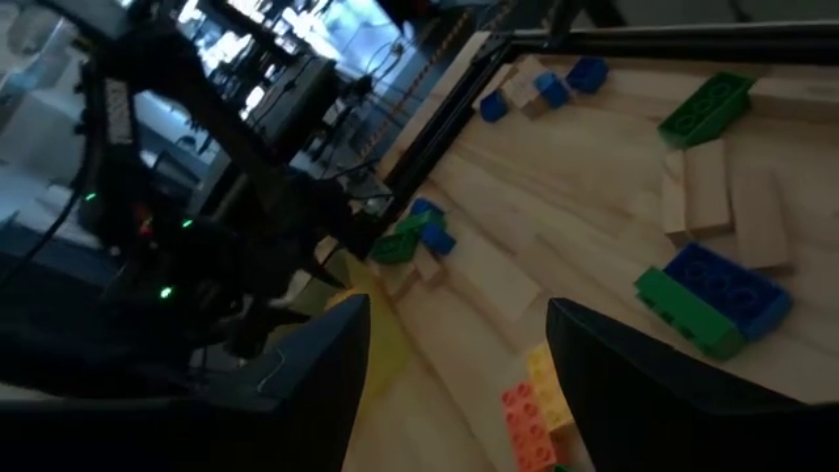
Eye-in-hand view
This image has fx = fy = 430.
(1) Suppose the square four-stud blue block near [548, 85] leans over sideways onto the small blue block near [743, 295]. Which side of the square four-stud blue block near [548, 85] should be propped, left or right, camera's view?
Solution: right
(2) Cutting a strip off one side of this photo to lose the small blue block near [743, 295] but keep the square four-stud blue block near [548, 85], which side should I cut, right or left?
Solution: right
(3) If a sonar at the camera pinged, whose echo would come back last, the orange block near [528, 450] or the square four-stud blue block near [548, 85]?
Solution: the square four-stud blue block
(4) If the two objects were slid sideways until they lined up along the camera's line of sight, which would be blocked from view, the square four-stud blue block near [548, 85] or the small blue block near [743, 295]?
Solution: the square four-stud blue block
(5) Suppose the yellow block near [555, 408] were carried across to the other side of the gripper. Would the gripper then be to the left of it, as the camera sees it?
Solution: no
